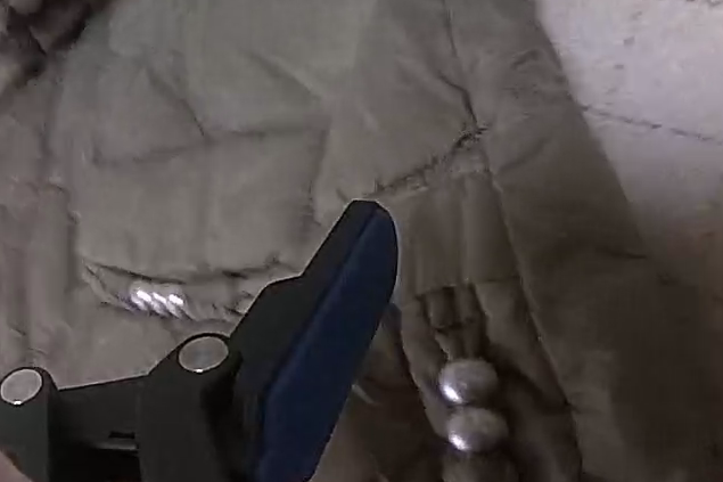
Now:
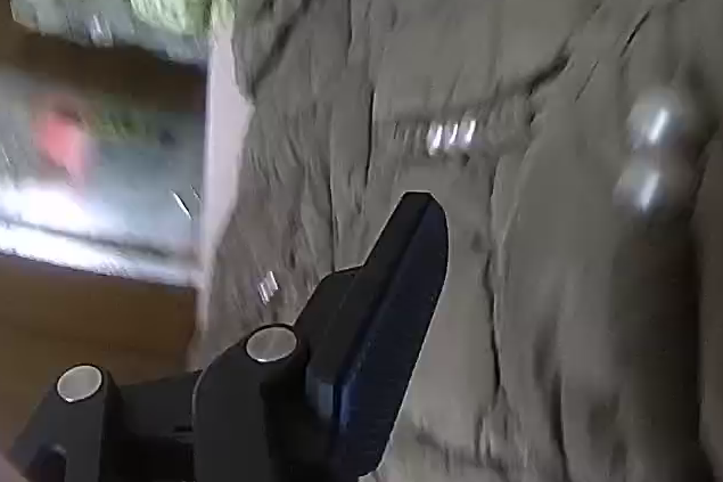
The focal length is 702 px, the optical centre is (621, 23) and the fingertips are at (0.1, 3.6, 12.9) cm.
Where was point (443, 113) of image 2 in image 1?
[147, 272]
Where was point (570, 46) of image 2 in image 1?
[282, 257]
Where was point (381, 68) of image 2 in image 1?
[84, 202]
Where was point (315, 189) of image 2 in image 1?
[8, 300]
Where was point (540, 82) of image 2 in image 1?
[244, 277]
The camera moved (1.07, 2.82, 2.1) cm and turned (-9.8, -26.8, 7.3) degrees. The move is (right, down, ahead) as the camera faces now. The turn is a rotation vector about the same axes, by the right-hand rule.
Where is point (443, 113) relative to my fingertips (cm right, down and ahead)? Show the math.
In image 1: (147, 272)
Lens distortion: too large to triangulate
Depth by eye ≈ 18.5 cm
Right of the camera = (x - centre x) · depth / focal length = (443 - 621) · 18.5 / 702 = -4.7 cm
Down from the camera = (y - centre y) · depth / focal length = (113 - 23) · 18.5 / 702 = 2.4 cm
Offset = (right, down, depth) - fingertips = (-4.7, 2.4, 18.5) - (0.1, 3.6, 12.9) = (-4.8, -1.2, 5.6) cm
Would the fingertips close on that exact spot? no
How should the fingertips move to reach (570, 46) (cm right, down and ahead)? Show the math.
In image 1: (282, 257)
Lens distortion: too large to triangulate
Depth by eye ≈ 14.3 cm
Right of the camera = (x - centre x) · depth / focal length = (570 - 621) · 14.3 / 702 = -1.0 cm
Down from the camera = (y - centre y) · depth / focal length = (46 - 23) · 14.3 / 702 = 0.5 cm
Offset = (right, down, depth) - fingertips = (-1.0, 0.5, 14.3) - (0.1, 3.6, 12.9) = (-1.1, -3.1, 1.4) cm
Would the fingertips close on that exact spot? no
